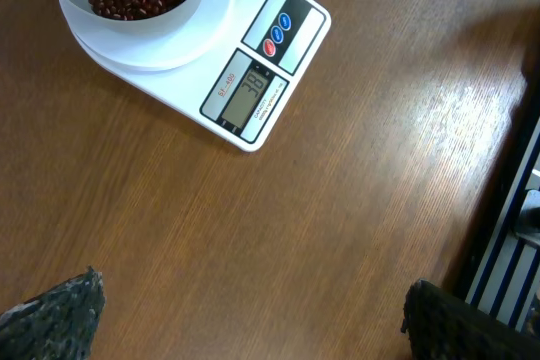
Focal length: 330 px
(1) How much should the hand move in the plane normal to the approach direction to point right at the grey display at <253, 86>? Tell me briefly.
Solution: Move 0.5 centimeters left and 2.0 centimeters up.
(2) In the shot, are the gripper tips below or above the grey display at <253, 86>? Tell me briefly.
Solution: In the shot, the gripper tips are below the grey display at <253, 86>.
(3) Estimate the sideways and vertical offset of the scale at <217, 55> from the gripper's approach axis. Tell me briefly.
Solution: You'd move 3.6 centimeters left and 4.6 centimeters up.
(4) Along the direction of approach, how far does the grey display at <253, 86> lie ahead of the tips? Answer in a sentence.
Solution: Projected onto the approach axis, the distance from the fingertips to the grey display at <253, 86> comes to 22.4 centimeters.
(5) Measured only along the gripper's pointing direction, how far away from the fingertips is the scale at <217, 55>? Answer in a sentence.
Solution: The axial distance from the jaws to the scale at <217, 55> is 23.0 centimeters.
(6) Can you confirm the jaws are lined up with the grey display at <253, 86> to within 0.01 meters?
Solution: No.
